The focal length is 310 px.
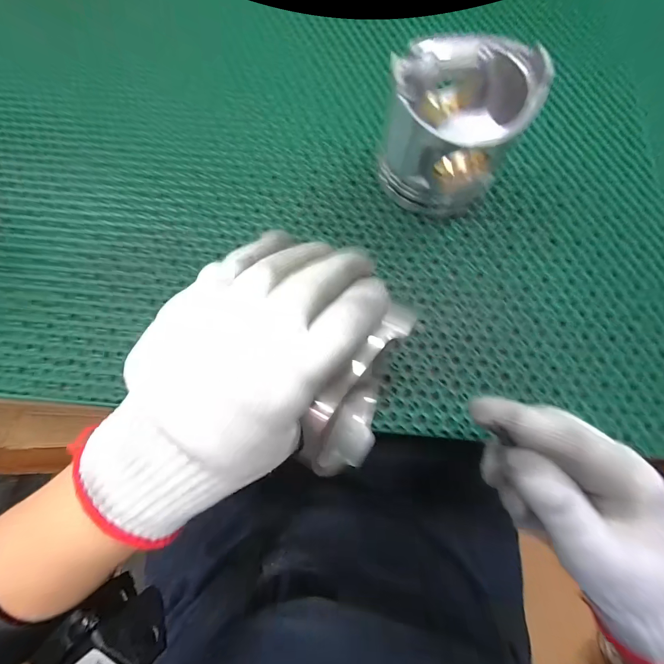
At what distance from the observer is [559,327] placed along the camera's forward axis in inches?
11.06

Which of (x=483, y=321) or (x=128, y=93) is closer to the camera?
(x=483, y=321)

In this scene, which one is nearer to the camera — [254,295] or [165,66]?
[254,295]

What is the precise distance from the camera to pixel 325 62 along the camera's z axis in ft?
1.180

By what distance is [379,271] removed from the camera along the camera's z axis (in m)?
0.298

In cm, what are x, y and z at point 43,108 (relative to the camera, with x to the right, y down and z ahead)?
(-47.8, -37.0, 51.8)

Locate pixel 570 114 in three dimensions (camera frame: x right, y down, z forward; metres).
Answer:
(0.260, -0.237, 0.344)

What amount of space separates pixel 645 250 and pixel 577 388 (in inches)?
6.09

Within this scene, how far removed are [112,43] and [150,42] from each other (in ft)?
0.200

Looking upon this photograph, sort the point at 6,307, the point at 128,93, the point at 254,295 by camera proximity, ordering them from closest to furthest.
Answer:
1. the point at 254,295
2. the point at 6,307
3. the point at 128,93

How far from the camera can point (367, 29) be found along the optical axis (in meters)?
0.378

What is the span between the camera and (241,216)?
314 mm

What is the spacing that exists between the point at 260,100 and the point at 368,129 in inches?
4.89

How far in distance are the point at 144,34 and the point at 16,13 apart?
0.563 feet

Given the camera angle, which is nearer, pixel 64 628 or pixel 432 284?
pixel 64 628

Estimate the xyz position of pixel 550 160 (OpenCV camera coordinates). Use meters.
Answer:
(0.227, -0.178, 0.327)

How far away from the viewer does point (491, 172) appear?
0.322 meters

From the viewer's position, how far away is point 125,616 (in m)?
0.157

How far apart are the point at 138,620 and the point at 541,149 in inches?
19.48

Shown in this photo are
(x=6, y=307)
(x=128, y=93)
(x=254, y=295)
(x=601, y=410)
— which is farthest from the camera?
(x=128, y=93)

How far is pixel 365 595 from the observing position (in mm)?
271

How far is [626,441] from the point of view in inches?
10.14

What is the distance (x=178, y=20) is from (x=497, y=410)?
31.53 inches
